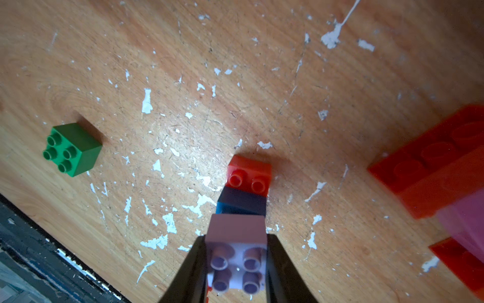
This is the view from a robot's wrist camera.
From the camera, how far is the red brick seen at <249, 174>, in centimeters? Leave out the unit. 12.1
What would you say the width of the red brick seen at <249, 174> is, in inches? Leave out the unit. 1.3
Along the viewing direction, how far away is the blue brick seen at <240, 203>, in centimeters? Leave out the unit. 11.2
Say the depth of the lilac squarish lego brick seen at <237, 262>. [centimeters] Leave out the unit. 8.9
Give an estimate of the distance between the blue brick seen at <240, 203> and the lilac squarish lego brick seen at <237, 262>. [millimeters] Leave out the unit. 32
